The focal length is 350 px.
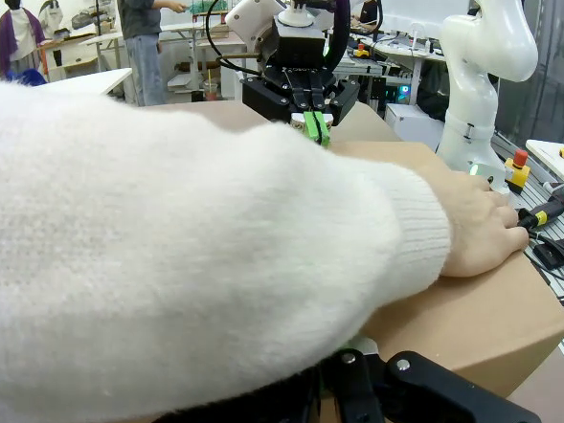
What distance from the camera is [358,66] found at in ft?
6.302

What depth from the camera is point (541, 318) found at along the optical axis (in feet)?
0.519

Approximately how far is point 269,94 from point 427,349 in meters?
0.267

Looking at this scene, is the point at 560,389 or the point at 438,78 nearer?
the point at 560,389

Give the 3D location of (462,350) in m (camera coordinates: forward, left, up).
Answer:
(0.140, -0.085, -0.066)

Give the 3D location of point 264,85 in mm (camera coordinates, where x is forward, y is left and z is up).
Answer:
(340, 18, 129)

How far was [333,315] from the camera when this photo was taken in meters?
0.089

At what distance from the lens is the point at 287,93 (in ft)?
1.097

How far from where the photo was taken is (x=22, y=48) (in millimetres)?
2844

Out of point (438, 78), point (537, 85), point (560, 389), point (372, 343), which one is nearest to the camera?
point (372, 343)

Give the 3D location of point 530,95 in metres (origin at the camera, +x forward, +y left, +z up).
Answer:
(2.709, -2.473, 1.182)

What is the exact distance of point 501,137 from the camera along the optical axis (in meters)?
3.050

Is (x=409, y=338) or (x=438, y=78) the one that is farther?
(x=438, y=78)

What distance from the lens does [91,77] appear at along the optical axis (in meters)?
1.177

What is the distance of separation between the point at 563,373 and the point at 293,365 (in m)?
0.310

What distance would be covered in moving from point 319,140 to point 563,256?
59.1 centimetres

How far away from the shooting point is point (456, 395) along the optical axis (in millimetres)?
79

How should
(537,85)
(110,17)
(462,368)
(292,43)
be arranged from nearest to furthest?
1. (462,368)
2. (292,43)
3. (537,85)
4. (110,17)

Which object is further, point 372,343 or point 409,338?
point 409,338

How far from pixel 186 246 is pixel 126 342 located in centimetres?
2.6

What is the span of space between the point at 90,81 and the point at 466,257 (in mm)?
1342

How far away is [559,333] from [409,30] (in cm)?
227.5

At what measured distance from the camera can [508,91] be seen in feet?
9.708
